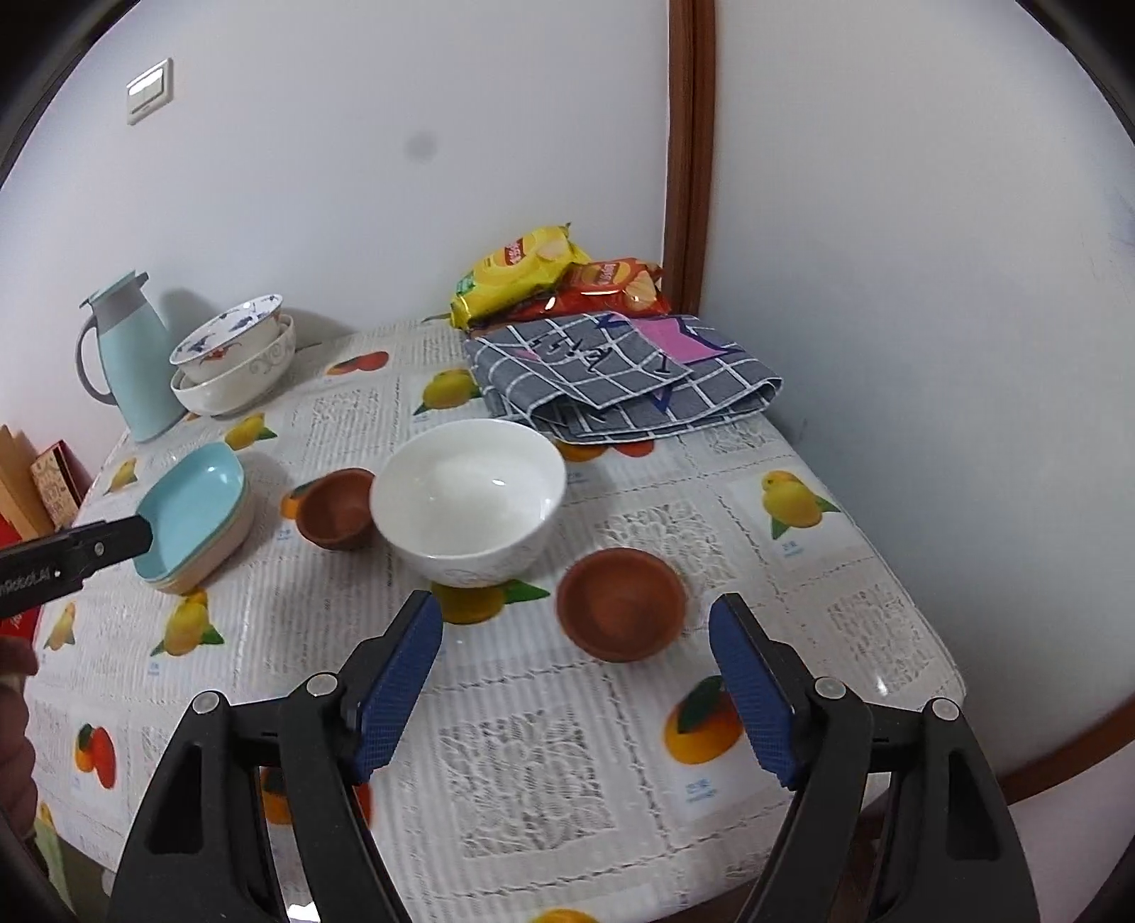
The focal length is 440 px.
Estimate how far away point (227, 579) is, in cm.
26.0
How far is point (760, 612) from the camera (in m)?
0.25
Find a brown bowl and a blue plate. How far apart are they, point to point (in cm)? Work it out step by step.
Brown bowl: pixel (621, 601), depth: about 24.8 cm
Blue plate: pixel (206, 495), depth: about 30.3 cm
Gap across the image: about 37.9 cm
Depth gap = 30.3 - 24.8 = 5.5 cm
Straight-line distance = sqrt(gap across the image^2 + depth gap^2) = sqrt(37.9^2 + 5.5^2) = 38.3 cm
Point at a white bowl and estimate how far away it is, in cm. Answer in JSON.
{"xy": [467, 501], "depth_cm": 31.3}
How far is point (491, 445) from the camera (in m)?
0.30
